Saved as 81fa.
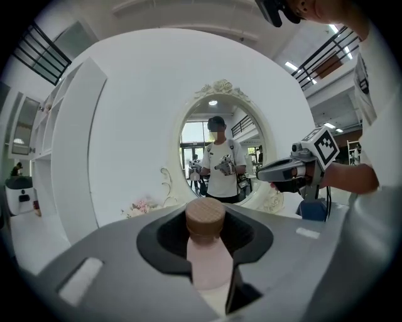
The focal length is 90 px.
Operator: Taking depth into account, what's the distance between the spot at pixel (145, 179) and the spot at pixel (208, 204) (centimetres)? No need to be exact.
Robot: ~39 cm
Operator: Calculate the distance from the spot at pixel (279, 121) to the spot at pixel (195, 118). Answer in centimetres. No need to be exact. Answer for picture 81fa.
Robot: 52 cm
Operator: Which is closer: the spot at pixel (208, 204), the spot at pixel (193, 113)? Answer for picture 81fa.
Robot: I'd say the spot at pixel (208, 204).
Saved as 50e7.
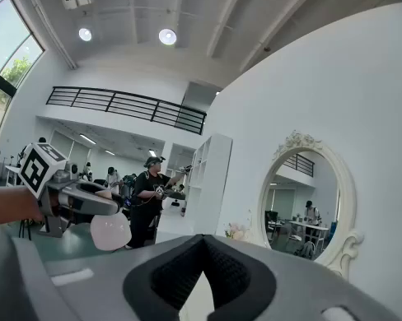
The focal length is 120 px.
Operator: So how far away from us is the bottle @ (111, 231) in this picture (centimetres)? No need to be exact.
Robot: 16 cm or so.
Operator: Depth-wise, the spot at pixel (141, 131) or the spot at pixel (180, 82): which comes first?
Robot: Closer: the spot at pixel (141, 131)
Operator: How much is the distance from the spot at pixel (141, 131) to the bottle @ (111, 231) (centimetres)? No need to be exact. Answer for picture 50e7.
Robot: Somewhere around 361 cm.
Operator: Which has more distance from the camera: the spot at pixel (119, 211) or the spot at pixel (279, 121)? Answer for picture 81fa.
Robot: Farther: the spot at pixel (279, 121)
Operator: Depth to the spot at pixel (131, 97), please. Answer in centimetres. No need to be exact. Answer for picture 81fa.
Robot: Approximately 41 cm.
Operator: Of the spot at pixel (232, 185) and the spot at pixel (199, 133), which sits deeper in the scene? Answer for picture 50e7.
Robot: The spot at pixel (199, 133) is the more distant one.
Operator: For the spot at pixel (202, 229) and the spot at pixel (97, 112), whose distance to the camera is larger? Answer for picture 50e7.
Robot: I'd go with the spot at pixel (97, 112).
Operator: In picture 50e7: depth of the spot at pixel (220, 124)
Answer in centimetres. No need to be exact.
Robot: That's 210 cm.
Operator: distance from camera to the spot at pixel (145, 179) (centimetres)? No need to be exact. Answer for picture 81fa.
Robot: I'd say 39 cm.
